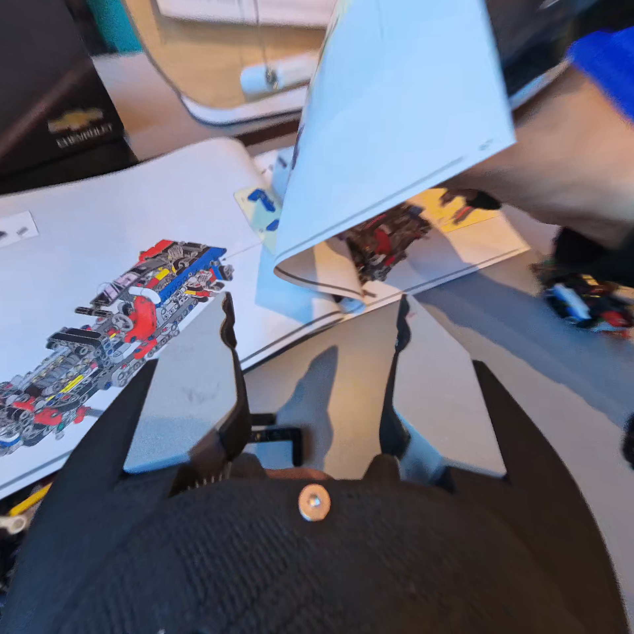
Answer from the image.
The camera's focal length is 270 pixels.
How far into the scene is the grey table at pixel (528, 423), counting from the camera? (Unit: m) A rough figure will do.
0.07
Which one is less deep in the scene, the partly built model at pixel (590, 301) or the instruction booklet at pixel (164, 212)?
instruction booklet
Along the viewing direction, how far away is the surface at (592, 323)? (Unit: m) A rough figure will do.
0.25
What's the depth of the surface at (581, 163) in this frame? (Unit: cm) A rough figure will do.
14
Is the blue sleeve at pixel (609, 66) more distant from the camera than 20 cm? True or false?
true
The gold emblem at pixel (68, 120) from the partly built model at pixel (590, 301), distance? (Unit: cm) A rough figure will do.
49
